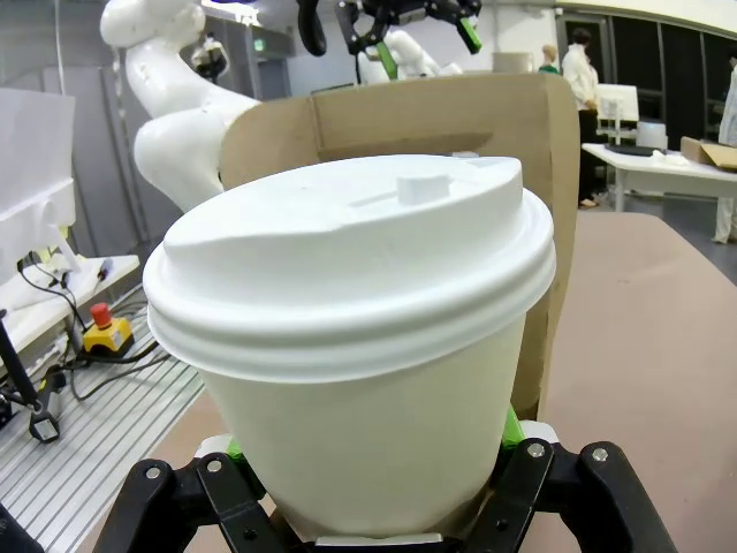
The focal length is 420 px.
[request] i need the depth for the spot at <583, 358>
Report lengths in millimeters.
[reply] 336
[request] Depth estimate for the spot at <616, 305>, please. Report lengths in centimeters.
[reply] 40.6
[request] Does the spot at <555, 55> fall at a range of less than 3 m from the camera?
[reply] No.
